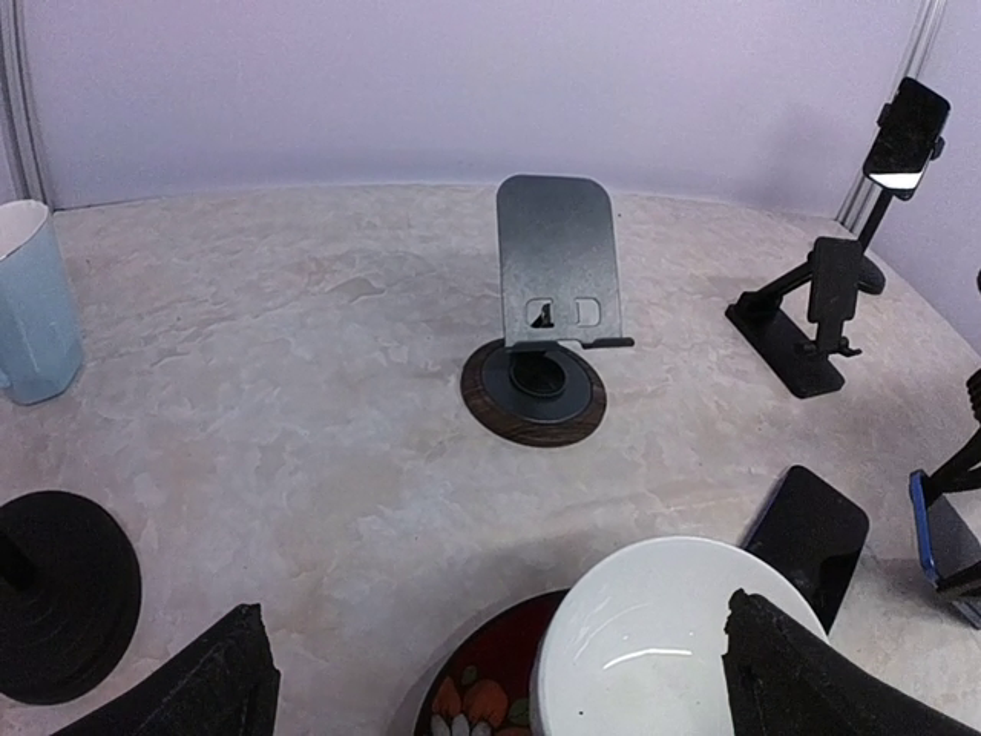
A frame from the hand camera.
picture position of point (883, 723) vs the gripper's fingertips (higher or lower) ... Lower.
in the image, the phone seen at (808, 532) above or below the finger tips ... Above.
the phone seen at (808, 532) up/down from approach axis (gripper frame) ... 4.9 in down.
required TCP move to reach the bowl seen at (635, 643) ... 2.2 in right, 3.7 in down, 2.4 in forward.
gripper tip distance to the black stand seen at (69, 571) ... 8.9 in.
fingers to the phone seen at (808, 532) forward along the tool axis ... 5.6 in.
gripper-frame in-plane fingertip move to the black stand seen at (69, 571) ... 7.9 in left, 3.2 in down.
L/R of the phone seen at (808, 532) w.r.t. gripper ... Right.
